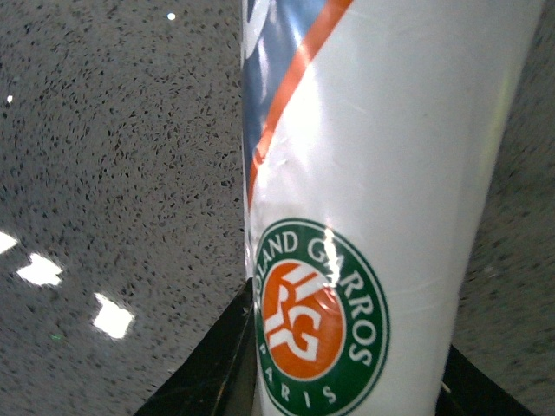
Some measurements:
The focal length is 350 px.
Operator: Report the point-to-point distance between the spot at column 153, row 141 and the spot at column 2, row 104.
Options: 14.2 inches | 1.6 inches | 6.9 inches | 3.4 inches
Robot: 3.4 inches
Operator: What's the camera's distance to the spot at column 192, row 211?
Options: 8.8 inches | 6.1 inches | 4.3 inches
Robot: 6.1 inches
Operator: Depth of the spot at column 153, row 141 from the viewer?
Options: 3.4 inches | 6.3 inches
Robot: 6.3 inches
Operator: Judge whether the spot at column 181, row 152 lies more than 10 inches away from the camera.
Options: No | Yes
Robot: No
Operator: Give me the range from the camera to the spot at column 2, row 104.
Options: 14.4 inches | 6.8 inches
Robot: 6.8 inches
